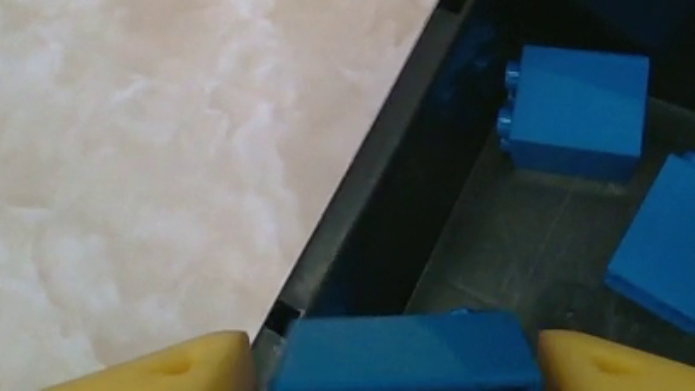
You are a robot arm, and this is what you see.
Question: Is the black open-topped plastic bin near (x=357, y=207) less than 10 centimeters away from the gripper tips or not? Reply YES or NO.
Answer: YES

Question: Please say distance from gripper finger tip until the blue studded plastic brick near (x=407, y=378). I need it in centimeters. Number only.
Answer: 0.9

